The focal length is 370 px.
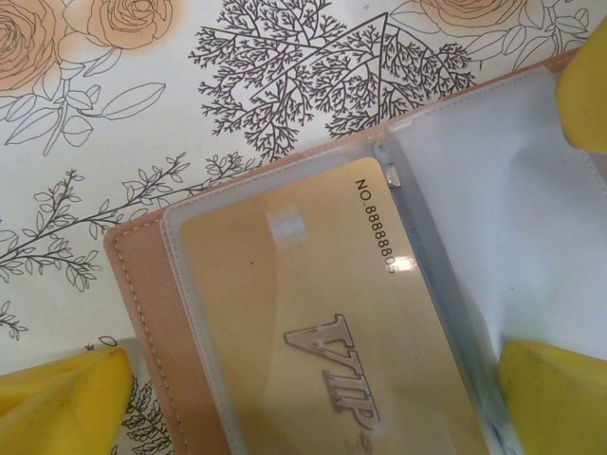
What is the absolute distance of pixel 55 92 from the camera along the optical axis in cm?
11.2

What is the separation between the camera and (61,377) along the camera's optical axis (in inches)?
2.94

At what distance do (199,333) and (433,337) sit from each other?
0.06 m

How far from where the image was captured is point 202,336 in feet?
0.31

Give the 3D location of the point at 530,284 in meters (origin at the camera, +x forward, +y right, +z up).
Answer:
(0.096, 0.059, -0.015)

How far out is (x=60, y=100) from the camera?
0.367ft

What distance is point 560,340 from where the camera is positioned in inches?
3.73

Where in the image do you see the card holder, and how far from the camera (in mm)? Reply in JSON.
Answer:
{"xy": [143, 285], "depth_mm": 100}

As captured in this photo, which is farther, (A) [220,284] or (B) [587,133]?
(A) [220,284]

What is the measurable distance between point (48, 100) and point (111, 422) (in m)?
0.10

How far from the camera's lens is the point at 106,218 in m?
0.11

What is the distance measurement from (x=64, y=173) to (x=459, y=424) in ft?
0.42

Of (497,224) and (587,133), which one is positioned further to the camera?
(497,224)

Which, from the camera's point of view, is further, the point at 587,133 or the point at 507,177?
the point at 507,177

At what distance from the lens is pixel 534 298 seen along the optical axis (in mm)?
96

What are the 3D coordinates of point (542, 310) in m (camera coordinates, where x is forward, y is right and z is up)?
(0.095, 0.061, -0.021)

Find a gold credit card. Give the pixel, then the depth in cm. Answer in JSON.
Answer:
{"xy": [321, 313], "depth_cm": 9.5}

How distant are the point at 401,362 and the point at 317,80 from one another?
0.08 meters

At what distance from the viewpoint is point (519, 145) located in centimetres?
9.9
